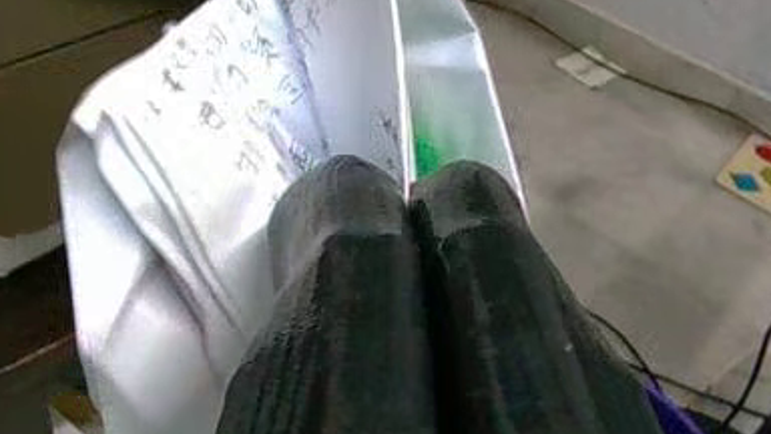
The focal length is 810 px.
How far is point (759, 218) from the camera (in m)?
1.288
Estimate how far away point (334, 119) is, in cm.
12.6
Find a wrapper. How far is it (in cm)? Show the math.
Location: (268, 113)
Opposite edges: (75, 322), (469, 14)
Size in the image = √((469 - 75)² + (322 - 14)²) = 500 px
Actual size ≈ 7.8 cm
Depth = focal length · actual size / size in the image = 810 · 7.8 / 500 = 12.6 cm
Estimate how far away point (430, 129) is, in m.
0.133
